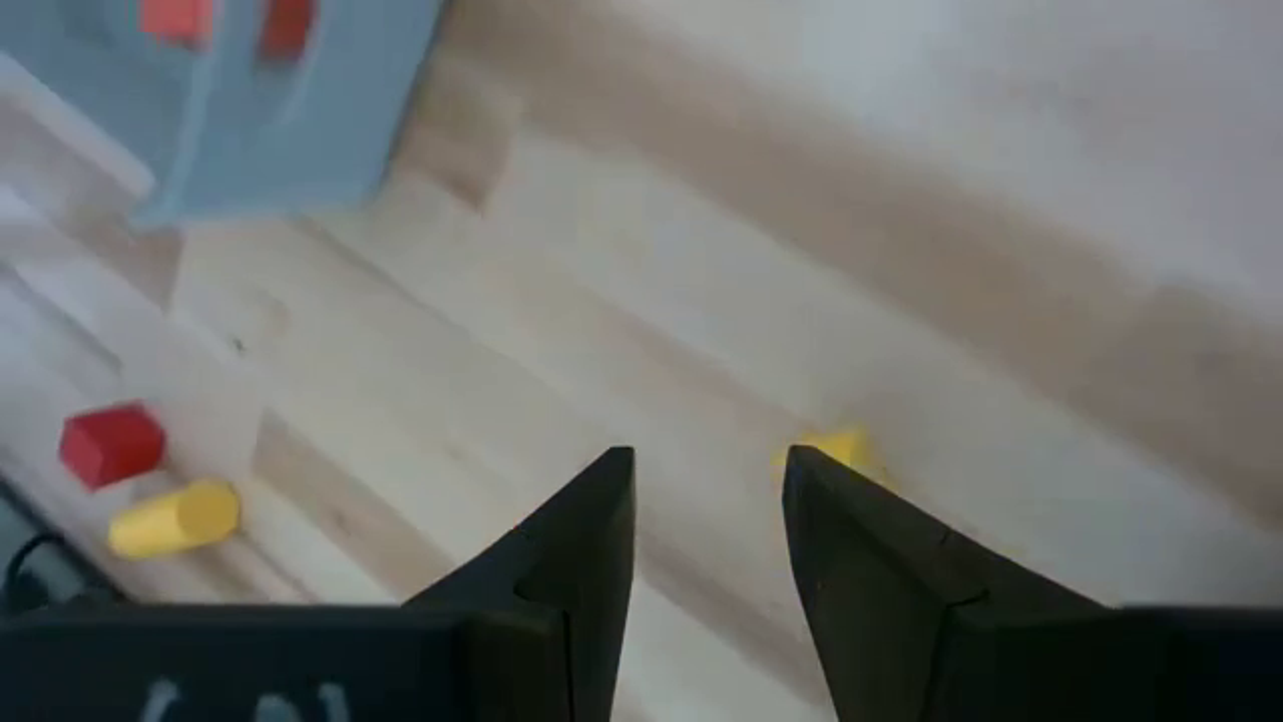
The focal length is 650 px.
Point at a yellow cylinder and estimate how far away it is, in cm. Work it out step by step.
Location: (185, 520)
Endpoints: (109, 538), (237, 503)
Span in pixels = sqrt((237 - 109)**2 + (538 - 503)**2) = 133 px
Physical span ~ 6.5 cm
Distance = focal length * physical span / span in pixels = 650 * 6.5 / 133 = 31.8 cm
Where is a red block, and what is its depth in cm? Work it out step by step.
Location: (113, 438)
Endpoints: (100, 410), (123, 478)
Span in pixels = sqrt((123 - 100)**2 + (478 - 410)**2) = 72 px
Physical span ~ 3.6 cm
Distance = focal length * physical span / span in pixels = 650 * 3.6 / 72 = 32.5 cm
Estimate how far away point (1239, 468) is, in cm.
16.5
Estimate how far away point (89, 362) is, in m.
0.351
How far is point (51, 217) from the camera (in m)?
0.339
